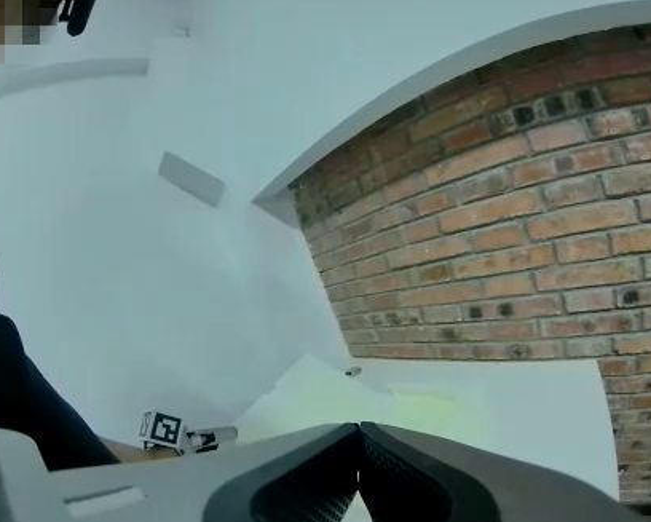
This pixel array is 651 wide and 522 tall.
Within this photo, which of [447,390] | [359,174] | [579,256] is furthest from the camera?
[359,174]

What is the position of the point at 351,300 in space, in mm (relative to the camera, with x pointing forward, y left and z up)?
(816, -89, -136)

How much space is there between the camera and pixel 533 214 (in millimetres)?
399

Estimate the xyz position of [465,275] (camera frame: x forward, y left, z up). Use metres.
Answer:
(0.531, -0.341, -0.025)

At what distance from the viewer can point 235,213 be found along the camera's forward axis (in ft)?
2.667

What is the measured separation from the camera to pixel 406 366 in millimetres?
674

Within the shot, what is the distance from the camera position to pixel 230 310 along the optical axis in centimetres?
76.3

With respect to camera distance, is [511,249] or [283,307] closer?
[511,249]

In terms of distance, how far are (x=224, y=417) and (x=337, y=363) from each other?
44.5 centimetres

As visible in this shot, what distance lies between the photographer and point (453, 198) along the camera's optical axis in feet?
1.693

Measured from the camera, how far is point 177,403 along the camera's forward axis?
60.4 centimetres

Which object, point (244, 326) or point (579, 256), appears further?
point (244, 326)

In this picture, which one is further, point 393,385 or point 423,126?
point 393,385

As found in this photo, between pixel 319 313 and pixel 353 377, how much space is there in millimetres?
262

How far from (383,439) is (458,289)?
56.8 centimetres

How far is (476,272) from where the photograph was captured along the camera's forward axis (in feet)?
1.673

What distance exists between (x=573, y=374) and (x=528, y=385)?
110 millimetres

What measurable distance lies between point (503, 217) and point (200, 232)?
860 millimetres

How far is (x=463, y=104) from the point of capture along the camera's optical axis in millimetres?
449

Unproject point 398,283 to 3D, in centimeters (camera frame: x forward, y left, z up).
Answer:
(67.3, -20.9, -6.1)

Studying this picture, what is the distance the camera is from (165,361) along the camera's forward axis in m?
0.624

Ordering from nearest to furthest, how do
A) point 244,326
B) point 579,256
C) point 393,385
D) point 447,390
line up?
point 579,256
point 447,390
point 393,385
point 244,326

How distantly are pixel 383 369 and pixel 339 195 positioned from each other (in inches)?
22.55
